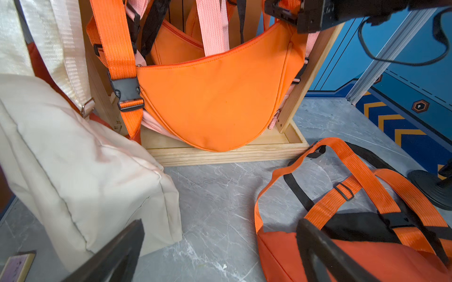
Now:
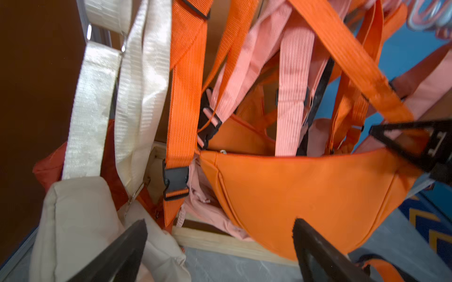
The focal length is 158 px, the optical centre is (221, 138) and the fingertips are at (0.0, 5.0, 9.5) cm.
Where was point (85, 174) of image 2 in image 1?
[16, 73]
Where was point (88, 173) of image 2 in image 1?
[18, 73]
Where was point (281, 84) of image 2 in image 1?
out of view
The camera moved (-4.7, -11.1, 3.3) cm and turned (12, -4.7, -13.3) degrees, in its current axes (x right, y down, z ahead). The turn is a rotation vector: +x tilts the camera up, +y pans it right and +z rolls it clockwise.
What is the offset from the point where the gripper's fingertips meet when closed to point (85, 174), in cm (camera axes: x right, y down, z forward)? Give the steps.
Same point in image 1: (16, 73)
Lens distortion: small
With the camera's turn undone = (16, 73) rotated by (-12, 4.7, 13.3) degrees = (75, 77)
Disparity in y = 77 - 174 = -97 px
Pixels from centre = 77 - 138 = -61 px
Depth = (focal length · move down - pixels from centre · move ahead) / disparity = (158 · (-11.1) - (-61) · 3.3) / (-97) = (-1753.8 - (-201.3)) / (-97) = -1552.5 / (-97) = 16.0 cm
Right of the camera ≈ -13.7 cm
Down from the camera ≈ 3.4 cm
Offset = (right, down, depth) - fingertips = (-13.7, 3.4, 16.0) - (0.0, 5.0, 9.5) = (-13.7, -1.6, 6.5) cm
If I closed now, would that point be between the fingertips? no
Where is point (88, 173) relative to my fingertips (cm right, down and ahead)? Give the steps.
Same point in image 1: (18, 73)
Lens distortion: small
With the camera's turn undone = (18, 73) rotated by (-12, 4.7, 13.3) degrees = (76, 77)
Disparity in y = 77 - 173 = -96 px
Pixels from centre = 77 - 138 = -61 px
Depth = (focal length · move down - pixels from centre · move ahead) / disparity = (158 · (-11.1) - (-61) · 3.3) / (-96) = (-1753.8 - (-201.3)) / (-96) = -1552.5 / (-96) = 16.2 cm
Right of the camera ≈ -13.6 cm
Down from the camera ≈ 3.4 cm
Offset = (right, down, depth) - fingertips = (-13.6, 3.4, 16.2) - (0.0, 5.0, 9.5) = (-13.6, -1.6, 6.7) cm
If I closed now, would that point be between the fingertips? no
